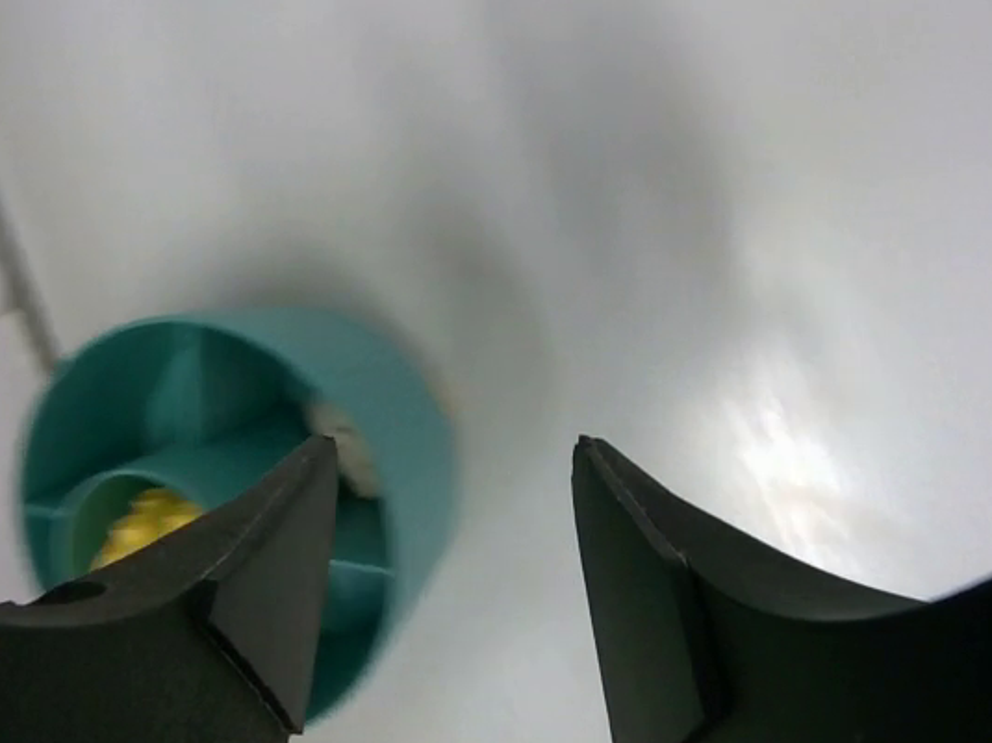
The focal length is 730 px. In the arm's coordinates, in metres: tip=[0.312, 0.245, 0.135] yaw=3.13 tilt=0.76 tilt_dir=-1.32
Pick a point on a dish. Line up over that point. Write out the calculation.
Dish: pixel (427, 471)
Going straight down, the gripper lands at: (547, 350)
Error right in the picture ≈ -0.040 m
Error up in the picture ≈ -0.040 m
Picture right, in the arm's axes = (cos(yaw), sin(yaw)) = (cos(3.13), sin(3.13)) = (-1.000, 0.012)
Picture up, in the arm's axes = (-sin(yaw), cos(yaw)) = (-0.012, -1.000)
Move = error right * picture right + error up * picture up = -0.040 * (-1.000, 0.012) + (-0.040) * (-0.012, -1.000) = (0.040, 0.040) m
Goal = tip + move = (0.312, 0.245) + (0.040, 0.040) = (0.352, 0.285) m
Length of the move = sqrt(0.040^2 + 0.040^2) = 0.057 m
Lined up before moving (within 0.02 m)? 0.057 >= 0.02, so no
